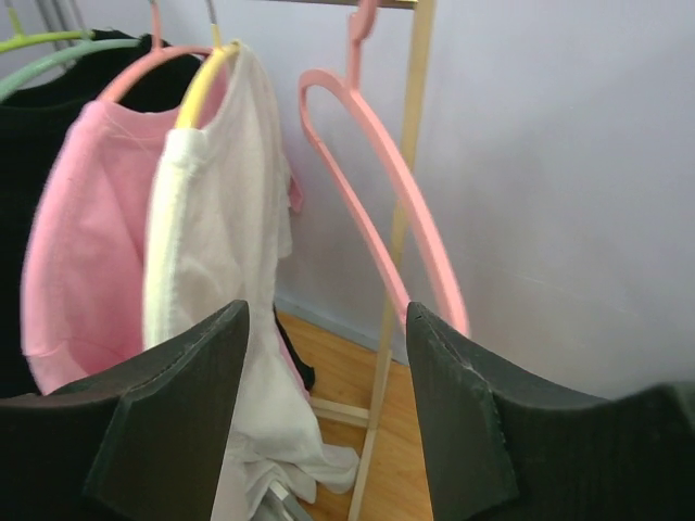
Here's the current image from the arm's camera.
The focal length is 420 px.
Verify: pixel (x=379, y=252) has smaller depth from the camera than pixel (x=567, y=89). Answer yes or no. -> Yes.
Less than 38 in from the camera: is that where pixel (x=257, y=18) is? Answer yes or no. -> Yes.
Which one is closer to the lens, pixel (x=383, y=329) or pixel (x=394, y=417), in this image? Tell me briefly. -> Pixel (x=383, y=329) is in front.
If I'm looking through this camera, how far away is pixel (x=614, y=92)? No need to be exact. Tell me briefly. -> The depth is 15 in.
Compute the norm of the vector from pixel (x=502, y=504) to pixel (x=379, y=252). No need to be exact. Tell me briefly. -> 10 in or so.
